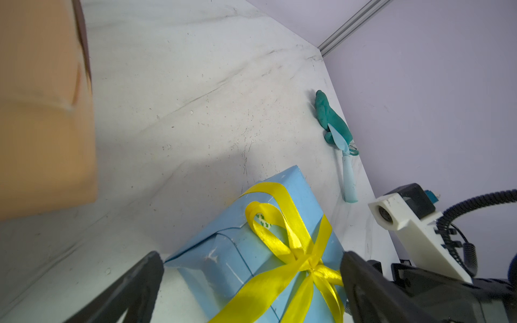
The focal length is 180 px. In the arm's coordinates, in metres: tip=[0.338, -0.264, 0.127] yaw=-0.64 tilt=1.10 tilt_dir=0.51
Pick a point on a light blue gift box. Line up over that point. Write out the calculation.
Light blue gift box: pixel (225, 256)
Going straight down, the gripper lands at: (223, 261)
Gap right in the image ≈ 0.001 m
Gap up in the image ≈ 0.003 m
Image right, in the arm's axes = (cos(yaw), sin(yaw)) = (cos(-0.64), sin(-0.64)) = (0.802, -0.597)
Image up, in the arm's axes = (-sin(yaw), cos(yaw)) = (0.597, 0.802)
Move = gap right · image right + gap up · image up = 0.001 · (0.802, -0.597) + 0.003 · (0.597, 0.802) = (0.003, 0.002) m
New position = tip + move = (0.338, -0.264) + (0.003, 0.002) = (0.341, -0.262) m
Length of the move = √(0.003² + 0.002²) = 0.004 m
Lined up to begin with (within 0.02 m)? 0.004 < 0.02, so yes
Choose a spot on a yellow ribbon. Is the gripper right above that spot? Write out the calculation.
Yellow ribbon: pixel (300, 256)
Going straight down, the gripper lands at: (223, 261)
Gap right in the image ≈ 0.067 m
Gap up in the image ≈ 0.004 m
Image right, in the arm's axes = (cos(yaw), sin(yaw)) = (cos(-0.64), sin(-0.64)) = (0.802, -0.597)
Image up, in the arm's axes = (-sin(yaw), cos(yaw)) = (0.597, 0.802)
Move = gap right · image right + gap up · image up = 0.067 · (0.802, -0.597) + 0.004 · (0.597, 0.802) = (0.056, -0.037) m
New position = tip + move = (0.338, -0.264) + (0.056, -0.037) = (0.394, -0.301) m
Length of the move = √(0.056² + (-0.037)²) = 0.067 m
Lined up (within 0.02 m)? 0.067 ≥ 0.02, so no
